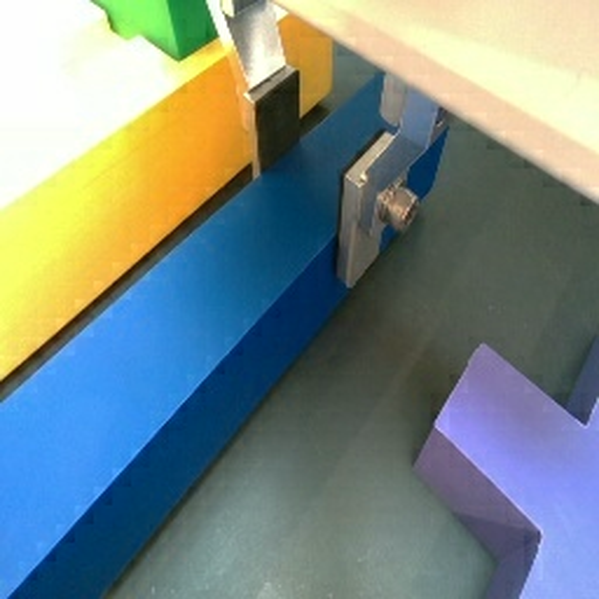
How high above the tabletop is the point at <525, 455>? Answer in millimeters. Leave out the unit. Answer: 30
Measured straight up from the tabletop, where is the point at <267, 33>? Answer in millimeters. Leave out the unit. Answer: 77
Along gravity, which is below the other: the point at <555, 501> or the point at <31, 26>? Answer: point at <555, 501>
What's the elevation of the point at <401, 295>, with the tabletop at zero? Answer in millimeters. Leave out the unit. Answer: 0
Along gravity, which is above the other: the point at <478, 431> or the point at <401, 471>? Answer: point at <478, 431>
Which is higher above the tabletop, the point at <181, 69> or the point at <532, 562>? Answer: point at <181, 69>
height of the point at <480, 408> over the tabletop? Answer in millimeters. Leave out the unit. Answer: 30
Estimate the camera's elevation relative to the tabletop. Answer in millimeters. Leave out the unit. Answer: 135
